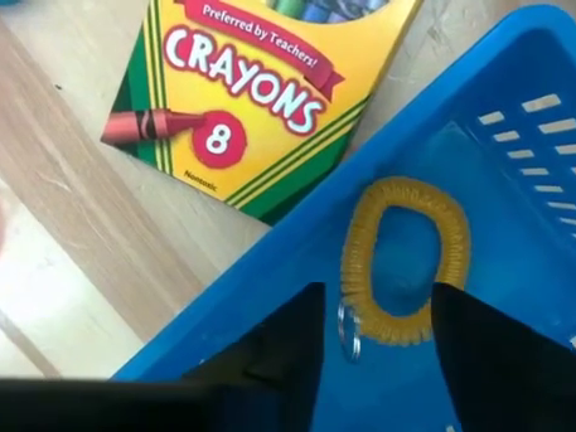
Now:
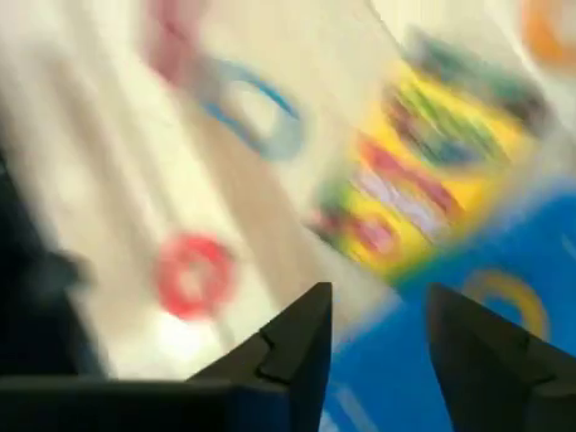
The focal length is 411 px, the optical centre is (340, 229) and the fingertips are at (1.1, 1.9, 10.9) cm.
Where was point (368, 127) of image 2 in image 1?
out of view
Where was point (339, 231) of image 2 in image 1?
[157, 140]
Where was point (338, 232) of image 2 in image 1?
[155, 142]
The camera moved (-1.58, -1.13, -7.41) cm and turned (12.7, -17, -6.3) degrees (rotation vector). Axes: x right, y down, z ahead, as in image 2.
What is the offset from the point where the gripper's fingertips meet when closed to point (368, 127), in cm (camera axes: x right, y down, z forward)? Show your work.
Match in image 1: out of view, so can't triangulate
Estimated depth ≈ 20.9 cm
Right of the camera = (x − centre x) × depth ÷ focal length = (368 − 340) × 20.9 ÷ 411 = 1.4 cm
Down from the camera = (y − centre y) × depth ÷ focal length = (127 − 229) × 20.9 ÷ 411 = -5.2 cm
Offset = (right, down, depth) − fingertips = (1.4, -5.2, 20.9) − (1.1, 1.9, 10.9) = (0.3, -7.1, 10.0) cm
Between the fingers? no
